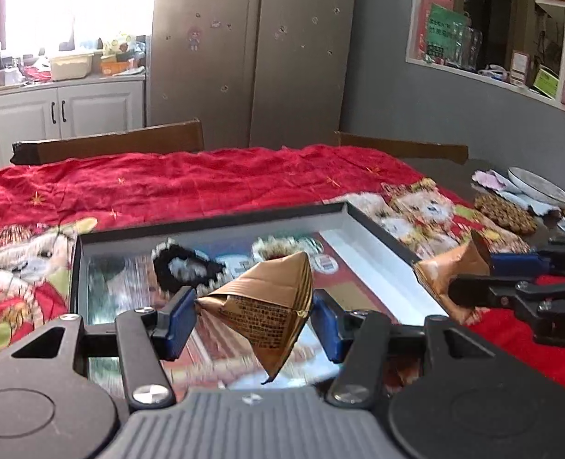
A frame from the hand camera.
which nearer the spot at <260, 201> or the spot at <408, 167>	The spot at <260, 201>
camera range to the spot at <159, 329>	10 cm
the spot at <286, 286> range from camera	14 cm
